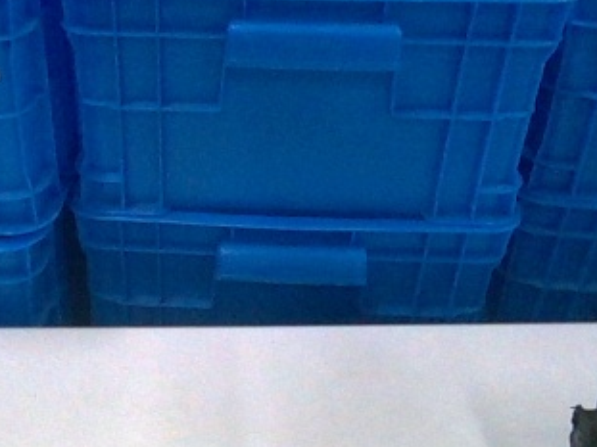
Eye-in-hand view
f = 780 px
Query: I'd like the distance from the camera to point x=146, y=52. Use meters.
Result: ~0.469 meters
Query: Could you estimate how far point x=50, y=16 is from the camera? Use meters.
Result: ~0.466 meters
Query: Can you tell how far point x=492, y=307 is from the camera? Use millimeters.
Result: ~652 millimeters
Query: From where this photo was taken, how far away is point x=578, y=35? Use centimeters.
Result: ~53.3 centimeters
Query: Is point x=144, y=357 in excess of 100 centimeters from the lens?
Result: no
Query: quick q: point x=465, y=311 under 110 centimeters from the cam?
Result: yes
